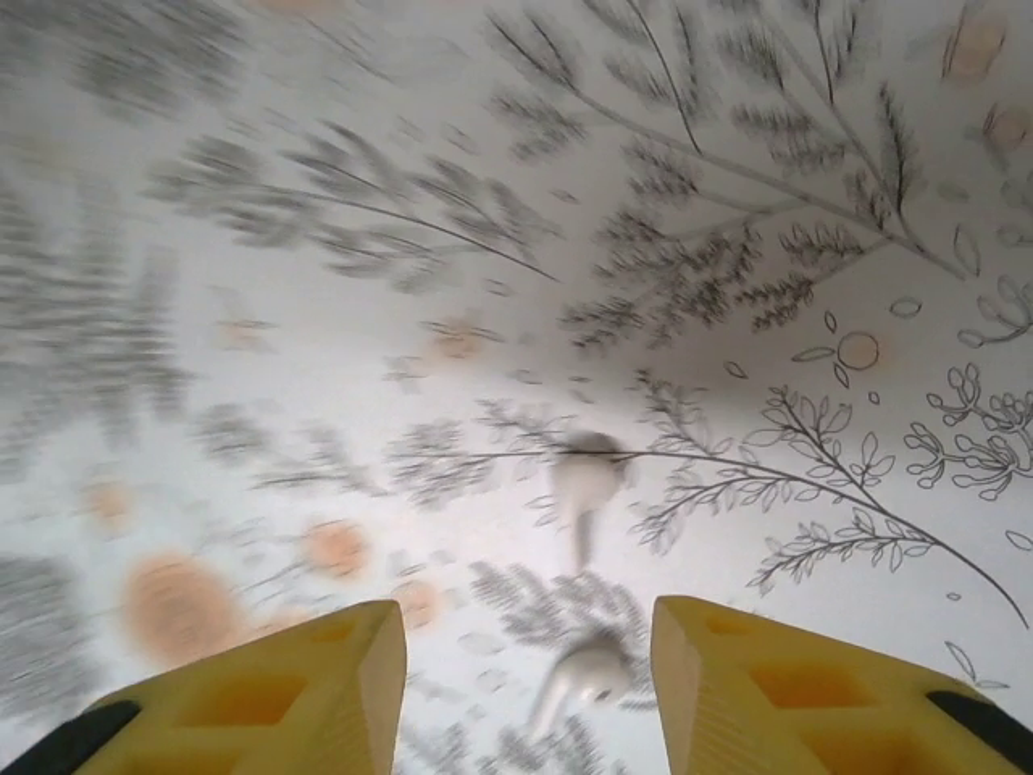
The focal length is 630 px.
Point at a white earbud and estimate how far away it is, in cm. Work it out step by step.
Position in the image: (593, 674)
Edge pixels: (536, 704), (627, 661)
Apparent size = sqrt((627 - 536)^2 + (704 - 661)^2) = 101 px
Real size ≈ 2.9 cm
Depth = focal length * real size / apparent size = 630 * 2.9 / 101 = 18.1 cm
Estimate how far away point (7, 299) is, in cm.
18.3
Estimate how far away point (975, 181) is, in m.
0.14
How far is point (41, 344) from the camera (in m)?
0.18
